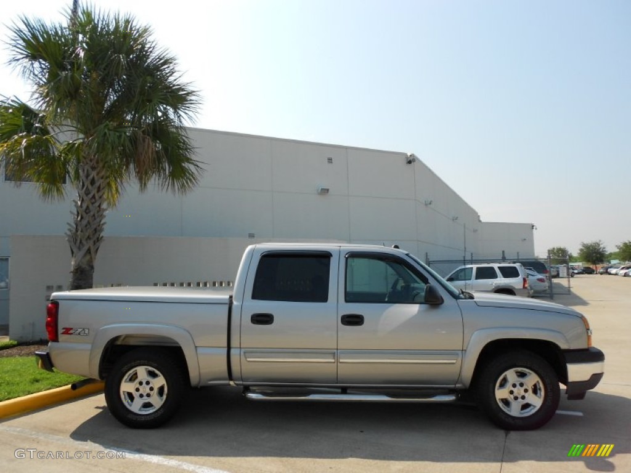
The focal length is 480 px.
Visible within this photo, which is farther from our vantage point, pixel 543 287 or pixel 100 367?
pixel 543 287

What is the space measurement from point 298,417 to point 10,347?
7372mm

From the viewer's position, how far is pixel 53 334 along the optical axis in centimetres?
504

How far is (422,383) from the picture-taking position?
486cm

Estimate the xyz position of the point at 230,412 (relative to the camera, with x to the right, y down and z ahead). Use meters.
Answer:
(-1.00, 2.05, 5.60)

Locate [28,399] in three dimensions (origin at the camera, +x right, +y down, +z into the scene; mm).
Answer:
(-3409, 1933, 5691)

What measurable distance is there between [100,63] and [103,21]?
94 centimetres

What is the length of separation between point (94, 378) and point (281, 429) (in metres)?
2.08

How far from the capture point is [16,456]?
437cm

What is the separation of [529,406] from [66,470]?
14.3 feet

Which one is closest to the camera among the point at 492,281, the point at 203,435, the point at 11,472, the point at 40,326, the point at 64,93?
the point at 11,472

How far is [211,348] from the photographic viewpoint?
4.85 m

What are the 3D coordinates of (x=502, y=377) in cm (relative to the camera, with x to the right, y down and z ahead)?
(188, 141, 482)

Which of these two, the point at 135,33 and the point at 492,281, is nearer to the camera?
the point at 135,33

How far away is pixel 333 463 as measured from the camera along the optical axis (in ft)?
13.6

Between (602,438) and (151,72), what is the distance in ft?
29.3

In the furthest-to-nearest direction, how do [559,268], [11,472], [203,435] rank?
[559,268] → [203,435] → [11,472]

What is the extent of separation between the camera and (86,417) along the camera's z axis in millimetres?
5445

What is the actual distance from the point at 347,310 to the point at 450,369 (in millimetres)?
1192

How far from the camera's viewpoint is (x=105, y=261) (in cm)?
1121

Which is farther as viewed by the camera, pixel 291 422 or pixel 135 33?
pixel 135 33

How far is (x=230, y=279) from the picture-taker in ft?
42.0

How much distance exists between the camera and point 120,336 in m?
4.98
